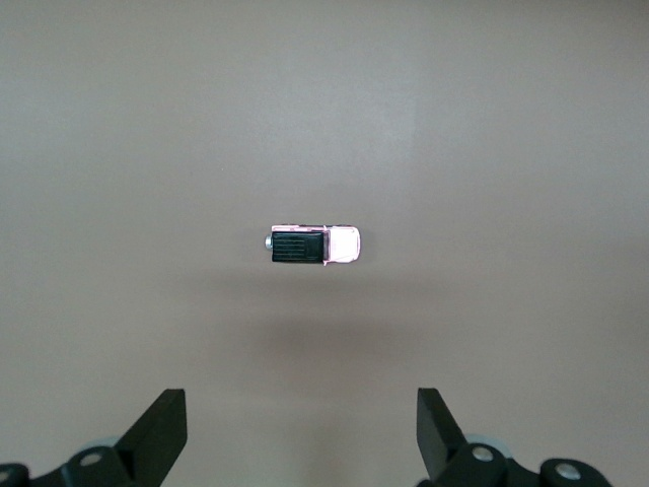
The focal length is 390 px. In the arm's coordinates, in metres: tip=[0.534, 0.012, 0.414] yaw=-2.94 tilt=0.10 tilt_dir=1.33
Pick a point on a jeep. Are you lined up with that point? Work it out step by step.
Jeep: pixel (314, 245)
Spot straight below the gripper: (332, 243)
Offset right in the image ≈ -0.022 m
Offset up in the image ≈ 0.000 m
Image right, in the arm's axes = (cos(yaw), sin(yaw)) = (cos(-2.94), sin(-2.94)) = (-0.980, -0.200)
Image up, in the arm's axes = (-sin(yaw), cos(yaw)) = (0.200, -0.980)
Move = offset right · image right + offset up · image up = -0.022 · (-0.980, -0.200) + 0.000 · (0.200, -0.980) = (0.022, 0.004) m
New position = tip + move = (0.534, 0.012) + (0.022, 0.004) = (0.556, 0.016) m
Length of the move = √(0.022² + 0.004²) = 0.022 m
Lined up (within 0.02 m)? 0.022 ≥ 0.02, so no
